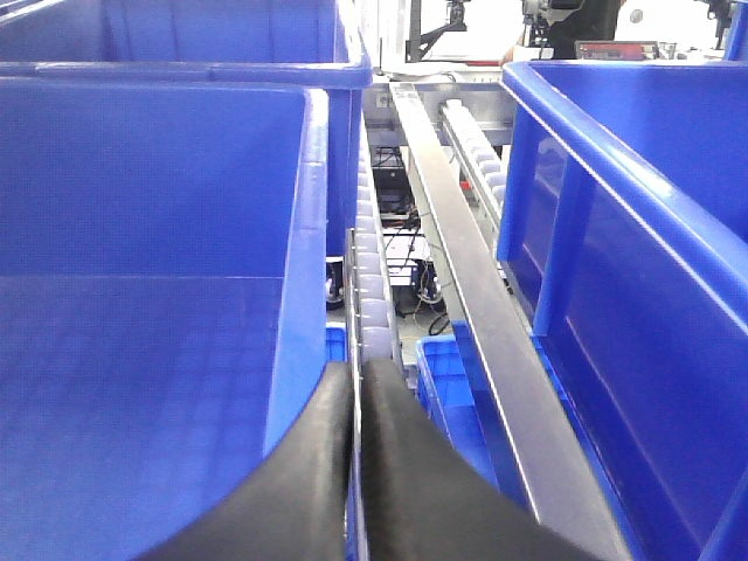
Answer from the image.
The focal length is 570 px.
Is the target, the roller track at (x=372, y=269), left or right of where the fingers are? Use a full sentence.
The lateral correction needed for the roller track at (x=372, y=269) is to the right.

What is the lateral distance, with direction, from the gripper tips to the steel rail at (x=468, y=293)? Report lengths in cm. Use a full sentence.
Lining my fingers up with the steel rail at (x=468, y=293) takes a sideways move of 8.3 cm right.

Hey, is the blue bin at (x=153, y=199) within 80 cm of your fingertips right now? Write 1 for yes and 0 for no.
1

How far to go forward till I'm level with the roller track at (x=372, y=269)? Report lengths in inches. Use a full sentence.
The remaining forward travel before the fingers are even with the roller track at (x=372, y=269) is 14.9 in.

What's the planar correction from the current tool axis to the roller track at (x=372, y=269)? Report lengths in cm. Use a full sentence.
The sideways and vertical offset from the gripper's axis to the roller track at (x=372, y=269) is 1.7 cm right and 13.2 cm down.

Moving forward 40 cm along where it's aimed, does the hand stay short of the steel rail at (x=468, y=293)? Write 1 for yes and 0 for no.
0

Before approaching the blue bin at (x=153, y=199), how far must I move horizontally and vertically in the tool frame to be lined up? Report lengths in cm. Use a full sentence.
The sideways and vertical offset from the gripper's axis to the blue bin at (x=153, y=199) is 15.3 cm left and 5.0 cm down.

